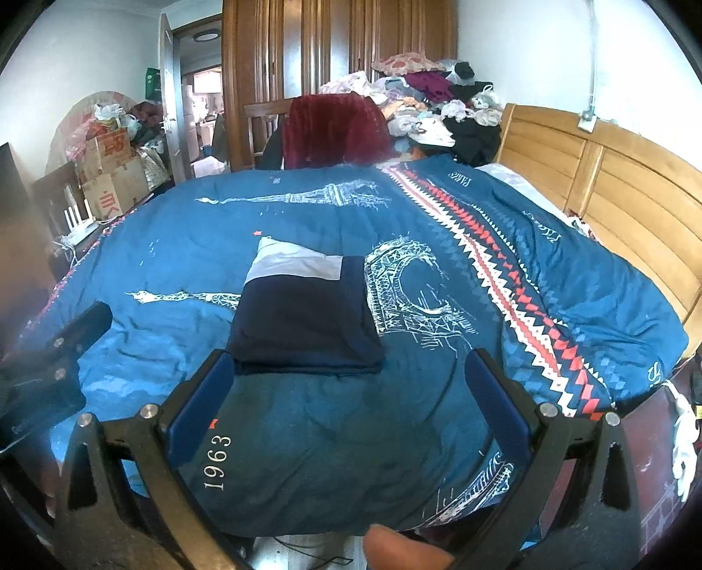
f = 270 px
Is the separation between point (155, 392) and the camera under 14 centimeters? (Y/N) N
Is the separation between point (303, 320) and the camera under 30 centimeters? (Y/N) N
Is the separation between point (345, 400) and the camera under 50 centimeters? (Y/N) Y
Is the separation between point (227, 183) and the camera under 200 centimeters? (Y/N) Y
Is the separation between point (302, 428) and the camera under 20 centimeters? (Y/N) N
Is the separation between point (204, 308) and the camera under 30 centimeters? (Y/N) N
